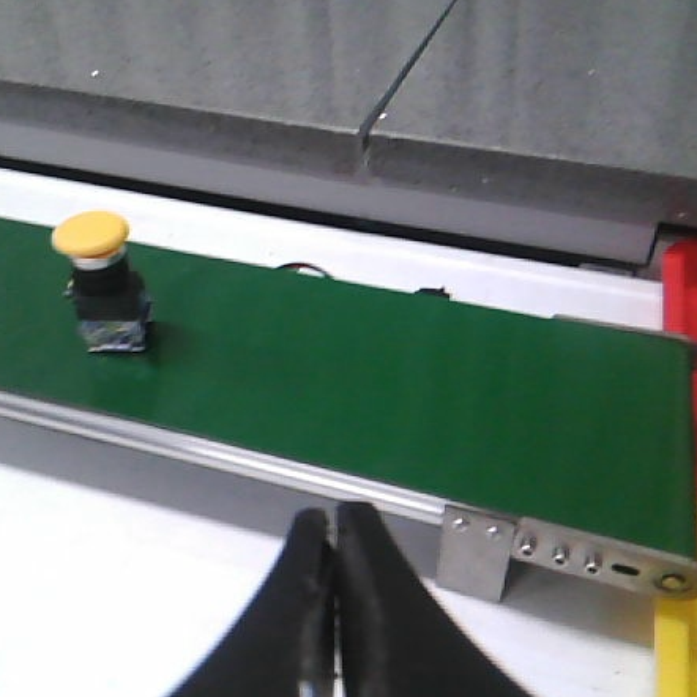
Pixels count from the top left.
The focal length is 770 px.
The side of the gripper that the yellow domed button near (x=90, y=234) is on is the left.
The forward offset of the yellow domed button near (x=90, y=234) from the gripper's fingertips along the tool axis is 298 mm.
